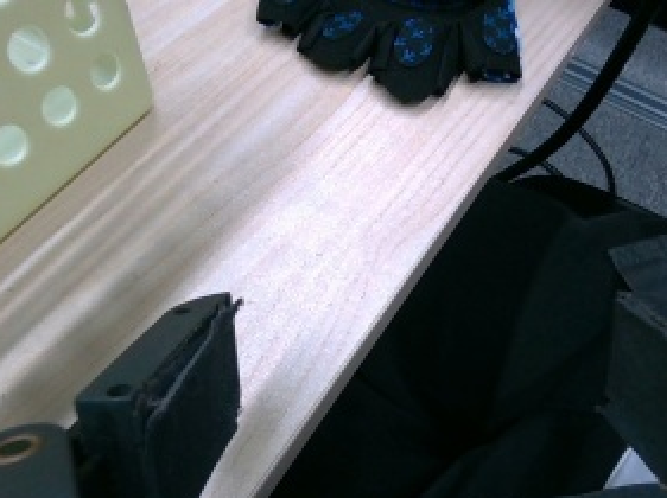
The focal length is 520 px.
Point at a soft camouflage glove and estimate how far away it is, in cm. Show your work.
Location: (426, 41)
Edge pixels: (300, 50), (518, 50)
Apparent size = 518 - 300 = 218 px
Real size ≈ 7.1 cm
Distance = focal length * real size / apparent size = 520 * 7.1 / 218 = 16.9 cm
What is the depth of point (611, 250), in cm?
25.2
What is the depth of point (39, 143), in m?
0.122
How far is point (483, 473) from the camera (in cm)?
20.0
